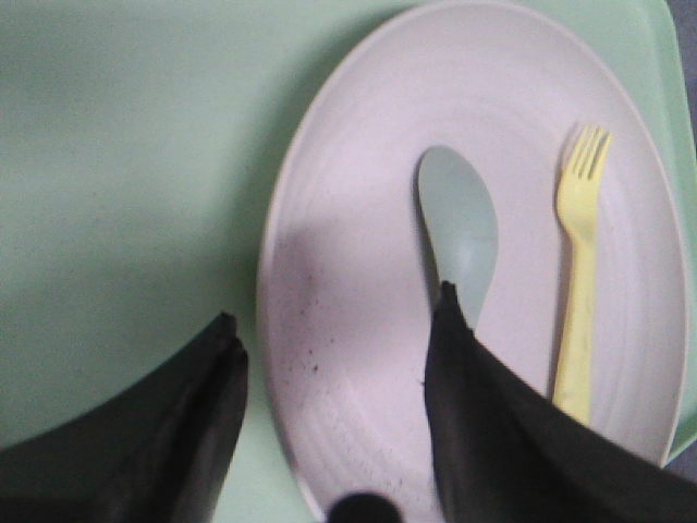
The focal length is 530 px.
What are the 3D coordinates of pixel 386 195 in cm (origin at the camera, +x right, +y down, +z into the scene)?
(1.3, -1.5, 19.4)

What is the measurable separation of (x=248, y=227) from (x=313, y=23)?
2.99 inches

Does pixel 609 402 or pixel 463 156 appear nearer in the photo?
pixel 463 156

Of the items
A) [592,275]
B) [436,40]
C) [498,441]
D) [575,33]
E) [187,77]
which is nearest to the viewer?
[498,441]

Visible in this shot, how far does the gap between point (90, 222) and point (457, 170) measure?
128 millimetres

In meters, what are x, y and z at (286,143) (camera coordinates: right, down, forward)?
(-0.021, -0.031, 0.178)

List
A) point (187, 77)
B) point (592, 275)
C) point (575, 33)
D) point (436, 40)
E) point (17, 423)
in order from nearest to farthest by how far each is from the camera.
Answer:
1. point (17, 423)
2. point (187, 77)
3. point (436, 40)
4. point (592, 275)
5. point (575, 33)

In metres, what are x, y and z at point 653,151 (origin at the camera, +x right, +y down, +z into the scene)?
(0.146, -0.041, 0.259)

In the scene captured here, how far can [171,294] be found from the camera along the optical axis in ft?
0.504

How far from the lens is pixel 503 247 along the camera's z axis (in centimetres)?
23.1

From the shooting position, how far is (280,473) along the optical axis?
17.0 cm

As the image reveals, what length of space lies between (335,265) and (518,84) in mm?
120

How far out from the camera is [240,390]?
0.391 ft

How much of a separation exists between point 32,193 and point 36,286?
2.4cm

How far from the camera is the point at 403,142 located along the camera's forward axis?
19.8 centimetres

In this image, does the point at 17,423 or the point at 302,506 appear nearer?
the point at 17,423

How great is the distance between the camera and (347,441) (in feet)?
0.584

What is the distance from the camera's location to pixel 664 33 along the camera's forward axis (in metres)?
0.322

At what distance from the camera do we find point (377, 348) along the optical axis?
18.9cm

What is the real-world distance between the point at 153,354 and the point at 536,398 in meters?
0.106

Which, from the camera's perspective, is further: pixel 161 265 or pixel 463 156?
pixel 463 156

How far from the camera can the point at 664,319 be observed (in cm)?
26.7

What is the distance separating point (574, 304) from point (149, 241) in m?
0.187
